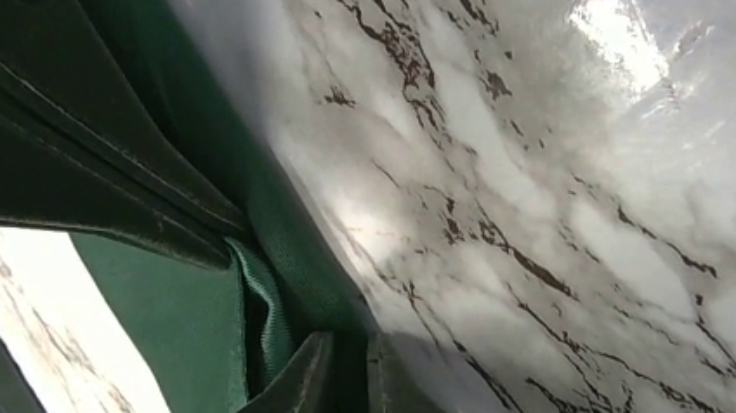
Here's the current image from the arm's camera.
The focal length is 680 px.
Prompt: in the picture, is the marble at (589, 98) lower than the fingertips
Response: No.

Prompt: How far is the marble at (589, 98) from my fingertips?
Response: ~2.9 inches.

